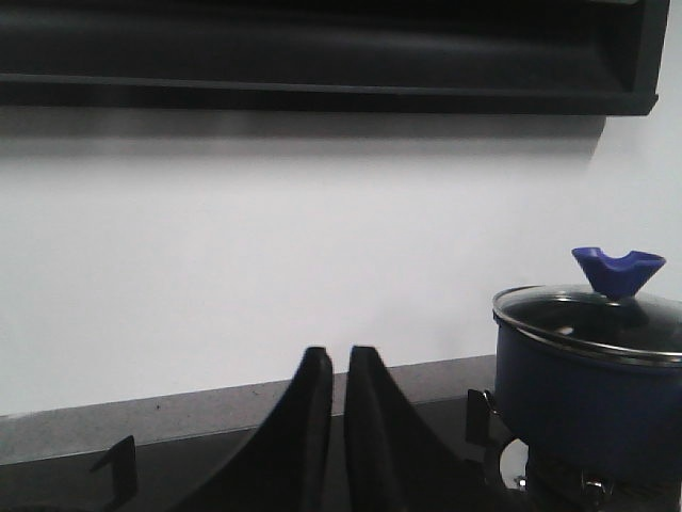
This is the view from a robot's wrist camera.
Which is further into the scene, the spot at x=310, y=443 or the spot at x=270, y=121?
spot at x=270, y=121
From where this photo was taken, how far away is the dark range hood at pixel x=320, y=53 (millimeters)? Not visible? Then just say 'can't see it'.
524
